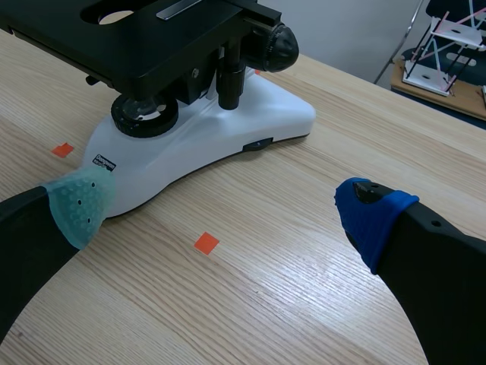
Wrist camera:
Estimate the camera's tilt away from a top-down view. 35°
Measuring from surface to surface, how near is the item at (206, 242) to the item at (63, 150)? 195mm
